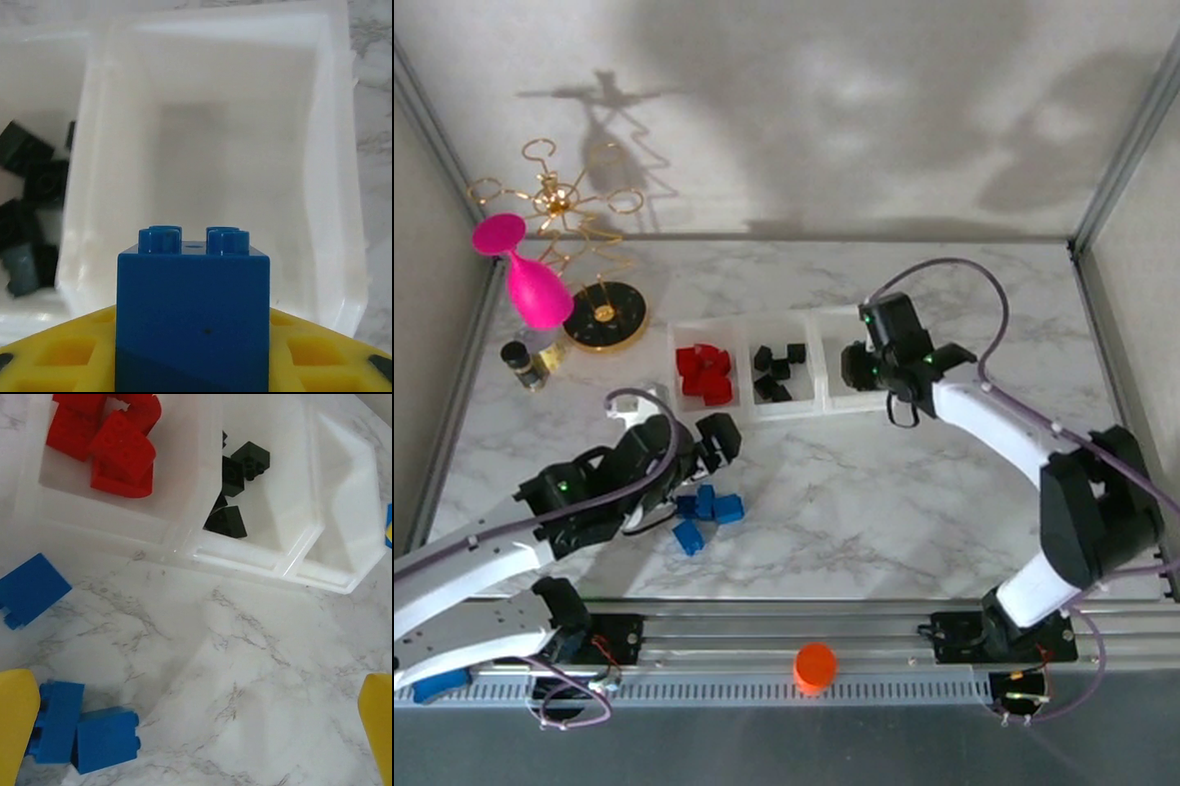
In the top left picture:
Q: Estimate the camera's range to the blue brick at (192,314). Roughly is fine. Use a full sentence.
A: Relative to the camera, the blue brick at (192,314) sits at a depth of 6 centimeters.
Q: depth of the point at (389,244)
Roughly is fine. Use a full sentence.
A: The depth of the point at (389,244) is 20 centimeters.
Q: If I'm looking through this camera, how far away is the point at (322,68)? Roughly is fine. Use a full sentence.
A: The camera is separated from the point at (322,68) by 16 centimeters.
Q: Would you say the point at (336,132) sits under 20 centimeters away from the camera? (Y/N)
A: Y
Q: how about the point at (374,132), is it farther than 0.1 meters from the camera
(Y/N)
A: Y
